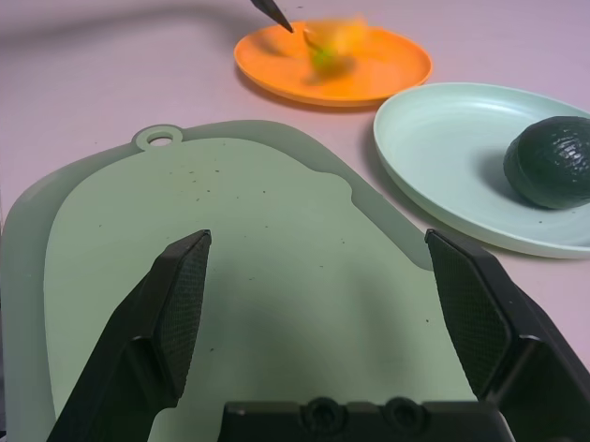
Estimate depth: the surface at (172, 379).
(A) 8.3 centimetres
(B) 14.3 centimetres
(A) 8.3 centimetres
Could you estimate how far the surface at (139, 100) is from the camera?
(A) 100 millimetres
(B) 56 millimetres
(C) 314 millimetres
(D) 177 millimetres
(C) 314 millimetres
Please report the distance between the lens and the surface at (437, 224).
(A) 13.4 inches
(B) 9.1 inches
(B) 9.1 inches
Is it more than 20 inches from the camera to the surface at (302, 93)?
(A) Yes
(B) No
(B) No
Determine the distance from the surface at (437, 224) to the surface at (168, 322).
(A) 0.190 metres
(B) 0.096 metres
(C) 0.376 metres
(A) 0.190 metres
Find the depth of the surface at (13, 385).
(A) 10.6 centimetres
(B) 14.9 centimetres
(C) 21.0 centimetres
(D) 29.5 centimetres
(B) 14.9 centimetres
